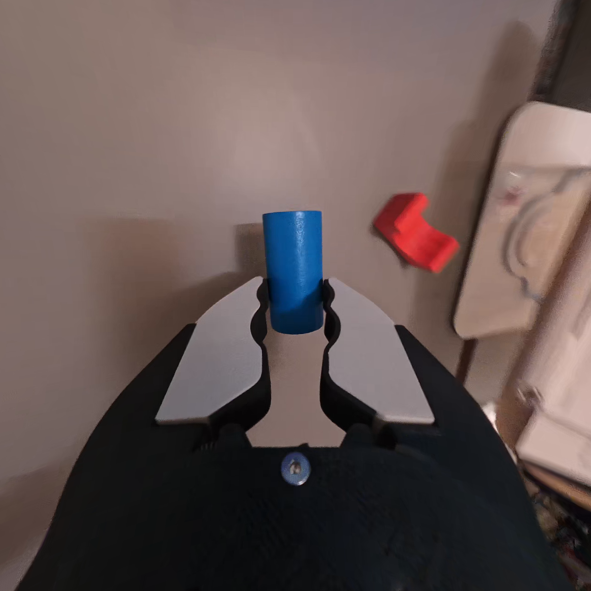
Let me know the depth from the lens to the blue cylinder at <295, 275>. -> 12.0 centimetres.
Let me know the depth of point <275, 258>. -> 12.1 centimetres.
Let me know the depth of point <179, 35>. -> 13.2 centimetres.
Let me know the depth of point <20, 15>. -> 11.3 centimetres.
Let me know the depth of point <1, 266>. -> 14.1 centimetres.
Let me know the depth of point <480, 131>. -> 20.6 centimetres.
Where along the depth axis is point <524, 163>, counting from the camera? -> 22.6 centimetres.
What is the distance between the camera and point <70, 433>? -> 18.5 centimetres.
